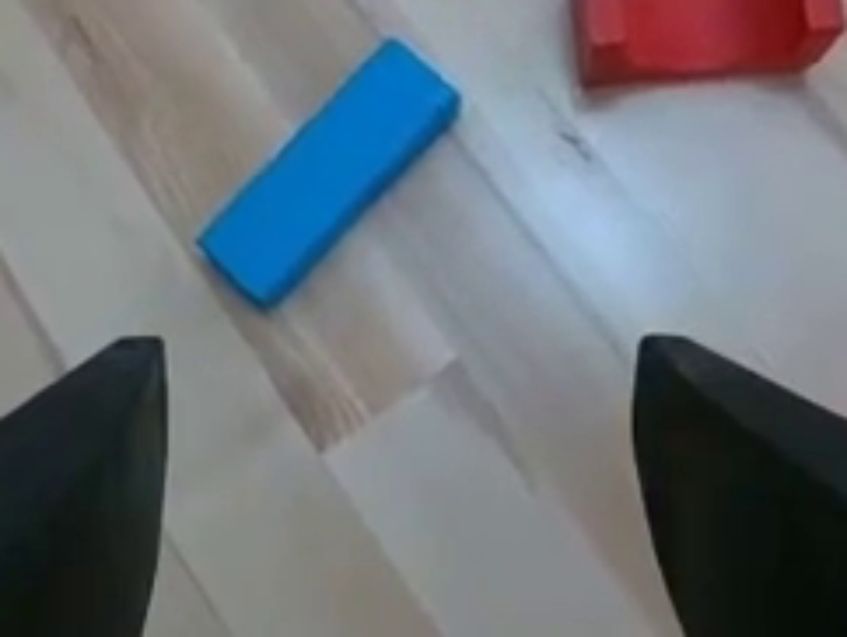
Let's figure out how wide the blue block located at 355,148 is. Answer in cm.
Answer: 2.7 cm
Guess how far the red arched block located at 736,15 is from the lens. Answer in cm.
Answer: 29.3 cm
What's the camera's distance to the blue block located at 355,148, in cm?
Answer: 29.6 cm
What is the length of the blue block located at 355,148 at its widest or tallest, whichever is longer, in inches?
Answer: 3.0 in
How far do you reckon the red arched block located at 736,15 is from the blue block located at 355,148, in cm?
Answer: 10.5 cm
